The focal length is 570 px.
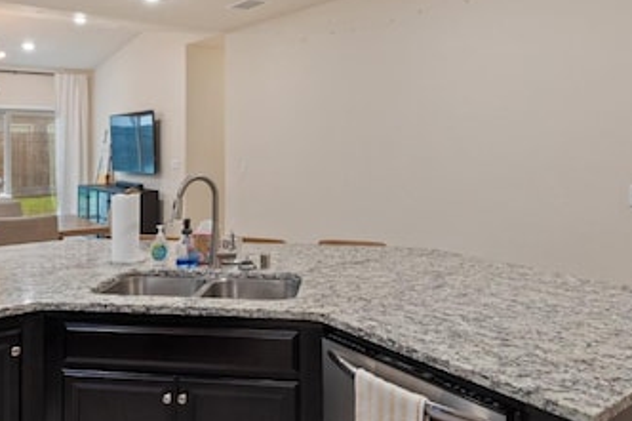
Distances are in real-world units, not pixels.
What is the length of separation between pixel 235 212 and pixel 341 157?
1613 mm

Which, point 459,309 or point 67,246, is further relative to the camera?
point 67,246

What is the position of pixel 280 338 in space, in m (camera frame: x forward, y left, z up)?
(1.74, 0.11, -0.37)

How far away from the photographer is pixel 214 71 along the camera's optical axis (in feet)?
21.4

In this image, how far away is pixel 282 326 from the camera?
1.75 meters

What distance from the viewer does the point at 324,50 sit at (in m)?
4.60

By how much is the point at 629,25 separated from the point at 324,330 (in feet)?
7.68

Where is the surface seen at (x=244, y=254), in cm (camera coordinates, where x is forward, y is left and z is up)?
(250, 32, -18)

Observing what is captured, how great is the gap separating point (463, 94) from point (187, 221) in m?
2.10

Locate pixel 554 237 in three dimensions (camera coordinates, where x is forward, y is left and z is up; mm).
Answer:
(3305, -1324, -132)

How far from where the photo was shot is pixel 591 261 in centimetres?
318

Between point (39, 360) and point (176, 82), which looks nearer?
point (39, 360)

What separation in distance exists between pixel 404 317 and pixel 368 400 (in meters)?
0.26

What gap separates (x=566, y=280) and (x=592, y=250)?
1184 mm

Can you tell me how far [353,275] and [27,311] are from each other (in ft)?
3.68

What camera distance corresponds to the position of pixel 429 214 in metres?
3.93

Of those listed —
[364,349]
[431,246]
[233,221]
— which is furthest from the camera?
[233,221]

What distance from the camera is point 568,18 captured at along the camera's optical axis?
3109 millimetres

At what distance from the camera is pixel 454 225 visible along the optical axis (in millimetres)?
3787

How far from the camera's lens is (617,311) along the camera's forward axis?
1750 millimetres

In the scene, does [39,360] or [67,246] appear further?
[67,246]

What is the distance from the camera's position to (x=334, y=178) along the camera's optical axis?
461cm

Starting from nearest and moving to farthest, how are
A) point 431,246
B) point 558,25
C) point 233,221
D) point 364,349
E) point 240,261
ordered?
point 364,349 → point 240,261 → point 558,25 → point 431,246 → point 233,221
